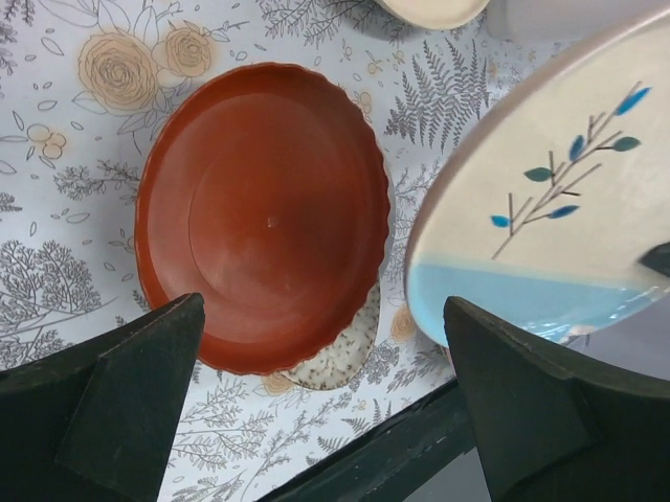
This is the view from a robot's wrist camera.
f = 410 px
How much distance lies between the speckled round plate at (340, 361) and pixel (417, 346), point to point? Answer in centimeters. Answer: 17 centimeters
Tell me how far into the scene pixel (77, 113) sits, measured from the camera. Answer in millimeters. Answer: 209 millimeters
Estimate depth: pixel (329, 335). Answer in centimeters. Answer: 27 centimeters
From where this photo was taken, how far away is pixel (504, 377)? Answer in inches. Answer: 4 inches
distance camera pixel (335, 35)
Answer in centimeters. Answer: 29 centimeters
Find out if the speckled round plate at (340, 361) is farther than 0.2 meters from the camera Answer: yes
